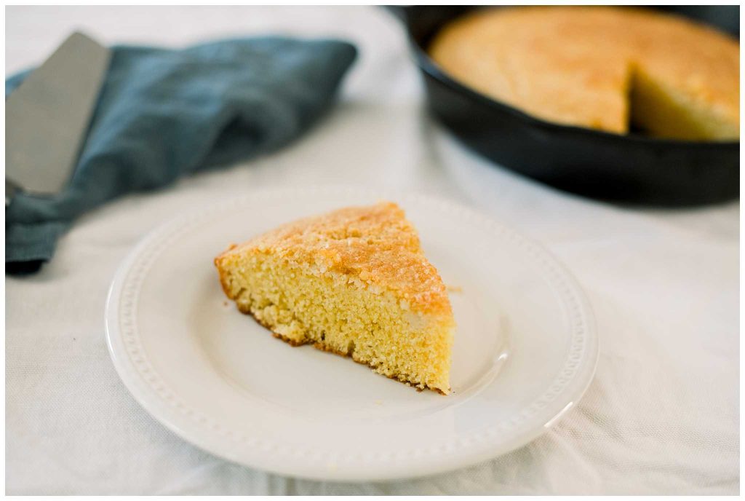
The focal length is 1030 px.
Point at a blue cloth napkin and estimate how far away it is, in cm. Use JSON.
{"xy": [178, 124], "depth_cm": 62.1}
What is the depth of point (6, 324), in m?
0.498
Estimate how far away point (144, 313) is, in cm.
48.0
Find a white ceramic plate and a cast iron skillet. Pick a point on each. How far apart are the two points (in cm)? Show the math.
White ceramic plate: at (337, 392), depth ≈ 46.6 cm
Cast iron skillet: at (577, 146), depth ≈ 59.2 cm
Offset in the image plane ≈ 18.2 cm
Depth offset = 59.2 − 46.6 = 12.6 cm
Straight-line distance = √(offset in the image plane² + depth offset²) = √(18.2² + 12.6²) = 22.1 cm
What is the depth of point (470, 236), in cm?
54.9
